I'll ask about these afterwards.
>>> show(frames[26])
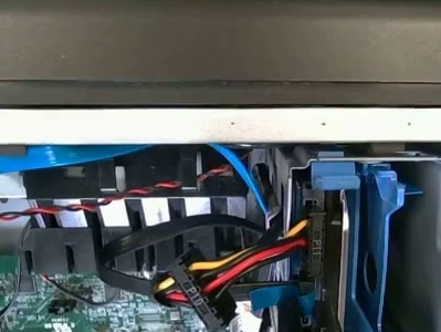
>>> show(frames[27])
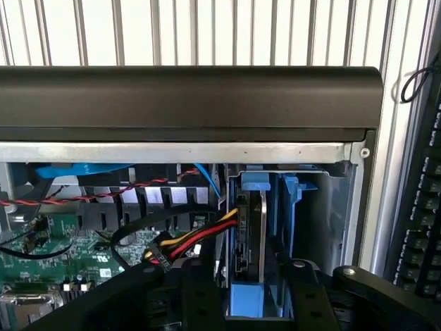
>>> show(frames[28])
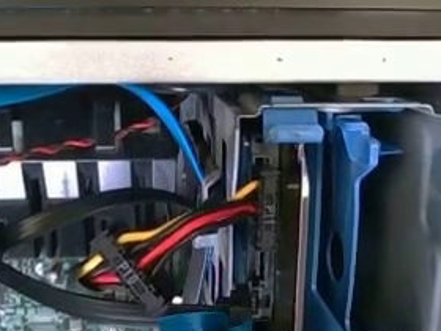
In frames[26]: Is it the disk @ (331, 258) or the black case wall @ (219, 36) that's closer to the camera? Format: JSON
{"value": "black case wall"}
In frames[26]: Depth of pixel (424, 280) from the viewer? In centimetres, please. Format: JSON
{"value_cm": 19.2}
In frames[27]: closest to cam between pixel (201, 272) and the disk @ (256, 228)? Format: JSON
{"value": "pixel (201, 272)"}
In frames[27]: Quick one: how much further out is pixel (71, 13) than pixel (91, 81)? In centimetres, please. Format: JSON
{"value_cm": 15.3}
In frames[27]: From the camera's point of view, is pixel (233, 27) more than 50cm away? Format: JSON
{"value": false}
